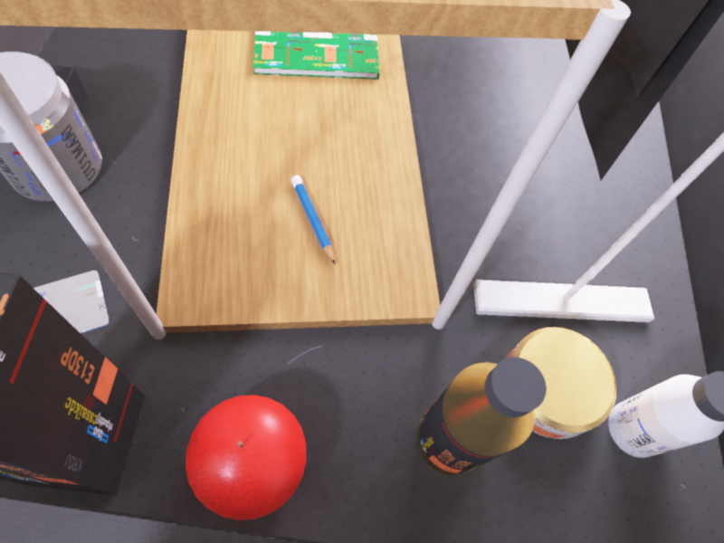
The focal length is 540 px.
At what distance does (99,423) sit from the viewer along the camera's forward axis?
344 millimetres

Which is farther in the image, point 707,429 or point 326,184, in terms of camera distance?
point 326,184

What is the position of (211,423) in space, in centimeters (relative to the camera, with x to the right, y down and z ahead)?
(-9.8, 10.0, 35.3)

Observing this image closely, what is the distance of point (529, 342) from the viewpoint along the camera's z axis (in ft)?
1.427

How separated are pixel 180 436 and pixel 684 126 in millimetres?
713

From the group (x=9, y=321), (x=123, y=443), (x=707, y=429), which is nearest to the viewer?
(x=9, y=321)

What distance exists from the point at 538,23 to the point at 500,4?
0.018 meters

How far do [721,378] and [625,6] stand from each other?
264 millimetres

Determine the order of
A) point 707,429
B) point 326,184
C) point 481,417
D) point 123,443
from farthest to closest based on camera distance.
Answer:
point 326,184, point 123,443, point 707,429, point 481,417

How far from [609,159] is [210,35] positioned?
1.424 ft

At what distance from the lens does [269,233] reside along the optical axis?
19.10 inches

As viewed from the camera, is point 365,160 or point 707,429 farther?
point 365,160

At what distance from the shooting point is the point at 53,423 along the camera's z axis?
28.6 cm

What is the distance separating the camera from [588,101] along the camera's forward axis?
1.568ft

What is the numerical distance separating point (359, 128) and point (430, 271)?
0.174 m

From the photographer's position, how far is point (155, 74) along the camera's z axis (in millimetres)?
580

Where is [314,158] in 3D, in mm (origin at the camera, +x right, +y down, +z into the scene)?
(-47, -110, 529)

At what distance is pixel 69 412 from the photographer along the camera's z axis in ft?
0.990

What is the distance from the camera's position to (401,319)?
0.461 meters

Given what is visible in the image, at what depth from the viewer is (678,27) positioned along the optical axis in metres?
0.333

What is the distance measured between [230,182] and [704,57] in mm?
621

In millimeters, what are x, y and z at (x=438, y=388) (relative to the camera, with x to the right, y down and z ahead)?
(63, 97, 447)
